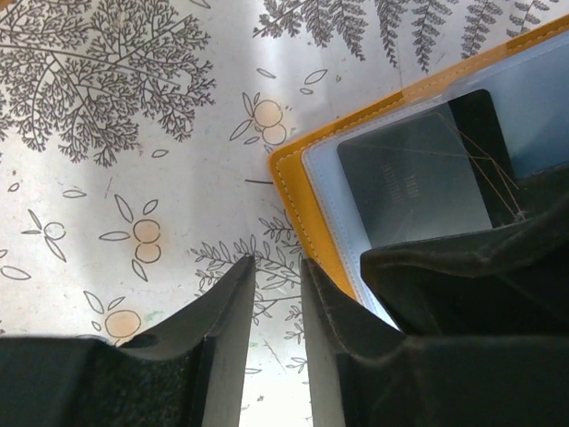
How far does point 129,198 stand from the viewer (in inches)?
5.54

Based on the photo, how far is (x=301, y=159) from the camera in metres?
0.143

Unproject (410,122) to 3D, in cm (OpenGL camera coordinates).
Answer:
(4.4, 3.2, -13.8)

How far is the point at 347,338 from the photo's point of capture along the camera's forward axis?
7.5cm

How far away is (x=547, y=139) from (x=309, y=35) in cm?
8.8

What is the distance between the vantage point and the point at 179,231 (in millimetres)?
145

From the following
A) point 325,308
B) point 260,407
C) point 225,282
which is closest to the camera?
point 325,308

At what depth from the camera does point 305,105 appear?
145 millimetres

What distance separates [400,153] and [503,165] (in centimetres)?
3.5

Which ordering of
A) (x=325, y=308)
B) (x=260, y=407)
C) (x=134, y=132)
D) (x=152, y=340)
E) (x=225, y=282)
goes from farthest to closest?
1. (x=260, y=407)
2. (x=134, y=132)
3. (x=225, y=282)
4. (x=325, y=308)
5. (x=152, y=340)

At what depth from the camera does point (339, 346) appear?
0.071 metres

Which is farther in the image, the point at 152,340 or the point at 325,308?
the point at 325,308

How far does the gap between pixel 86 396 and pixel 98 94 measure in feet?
0.409

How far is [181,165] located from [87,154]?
0.032 metres

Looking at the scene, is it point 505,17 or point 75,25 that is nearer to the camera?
point 75,25

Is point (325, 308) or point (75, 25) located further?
point (75, 25)

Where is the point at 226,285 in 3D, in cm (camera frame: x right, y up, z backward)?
(-1.7, -2.0, -11.3)

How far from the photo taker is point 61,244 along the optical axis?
140 millimetres

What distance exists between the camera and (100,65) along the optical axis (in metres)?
0.132

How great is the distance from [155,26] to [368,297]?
0.399ft

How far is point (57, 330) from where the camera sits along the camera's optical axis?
144 mm

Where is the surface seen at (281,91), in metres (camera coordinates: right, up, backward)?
(-0.001, 0.044, -0.143)
